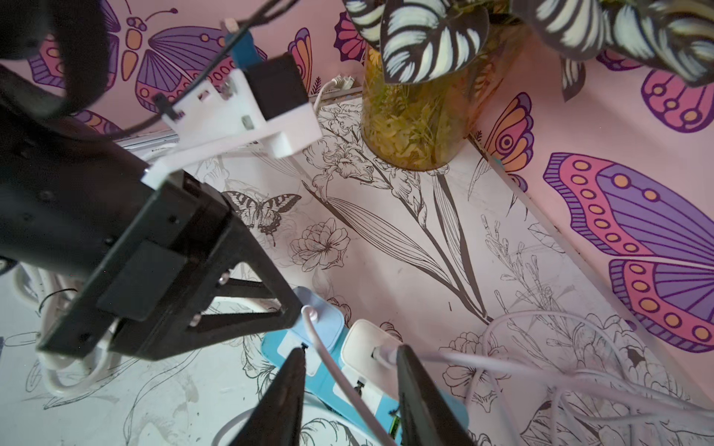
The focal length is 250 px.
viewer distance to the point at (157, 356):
107 millimeters
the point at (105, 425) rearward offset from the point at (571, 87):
30 millimeters
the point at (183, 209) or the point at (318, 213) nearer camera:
the point at (183, 209)
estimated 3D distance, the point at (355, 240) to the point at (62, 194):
216 millimeters
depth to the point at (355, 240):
274 millimeters
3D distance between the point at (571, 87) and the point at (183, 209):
222 millimeters
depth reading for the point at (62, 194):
90 millimeters
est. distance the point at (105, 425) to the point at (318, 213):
231 millimeters
